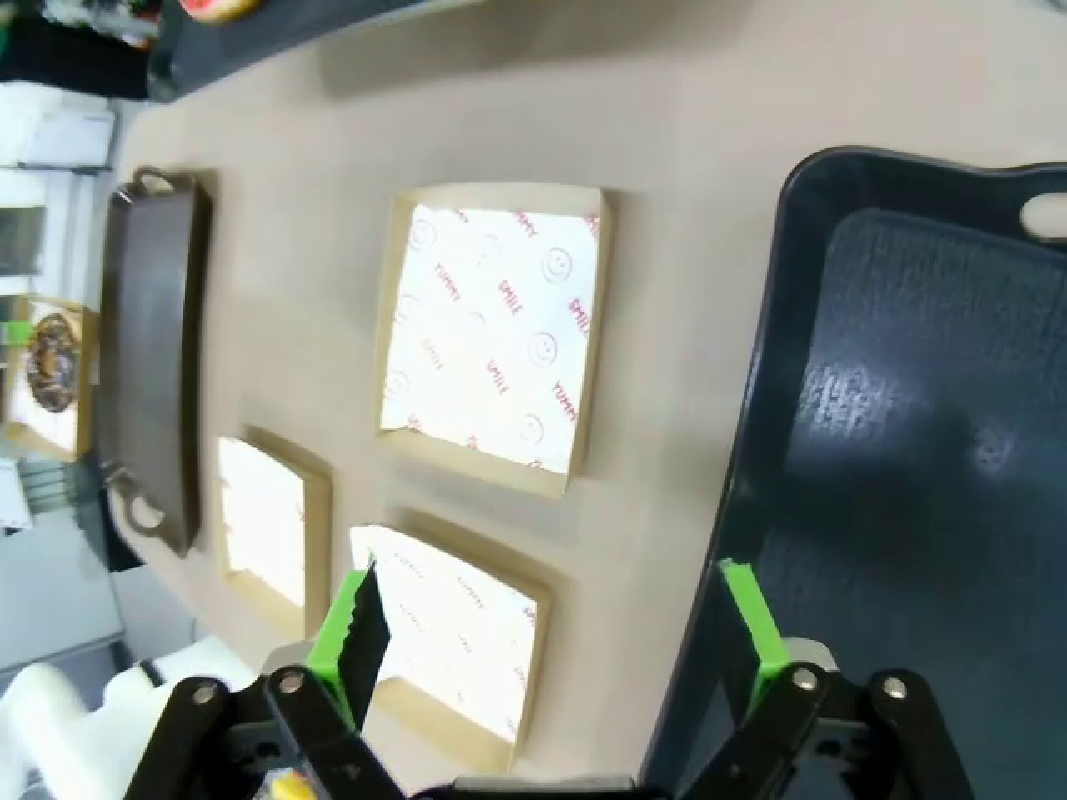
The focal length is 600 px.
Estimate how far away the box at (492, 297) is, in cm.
32.8
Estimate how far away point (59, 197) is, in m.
2.763
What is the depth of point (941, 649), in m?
0.212
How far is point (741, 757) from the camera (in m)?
0.071
